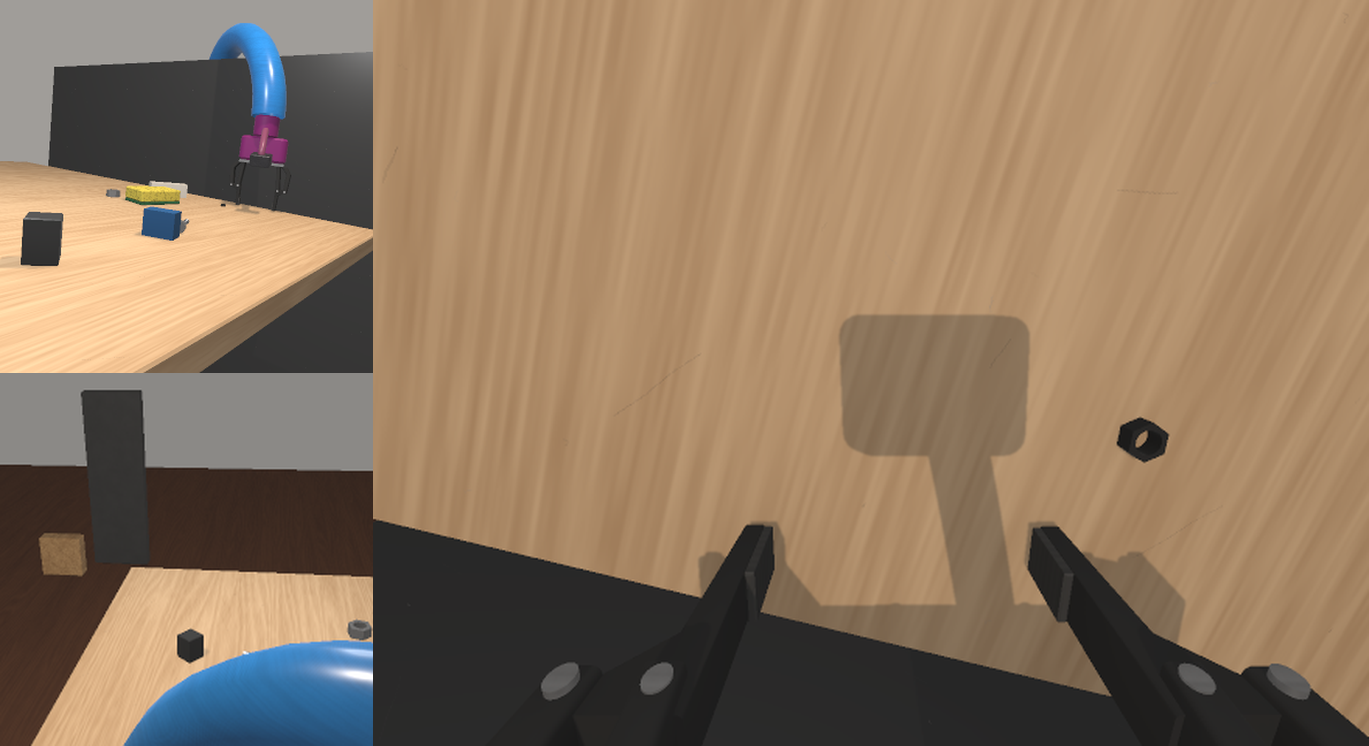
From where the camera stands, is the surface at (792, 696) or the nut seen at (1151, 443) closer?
nut seen at (1151, 443)
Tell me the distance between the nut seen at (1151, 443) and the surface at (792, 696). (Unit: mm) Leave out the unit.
203
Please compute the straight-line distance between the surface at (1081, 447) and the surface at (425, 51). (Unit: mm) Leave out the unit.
182
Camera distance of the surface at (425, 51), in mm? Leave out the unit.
81
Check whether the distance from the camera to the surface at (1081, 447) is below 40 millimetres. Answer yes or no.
No
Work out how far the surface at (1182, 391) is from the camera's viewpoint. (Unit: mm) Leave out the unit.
99
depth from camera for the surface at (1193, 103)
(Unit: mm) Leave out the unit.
87
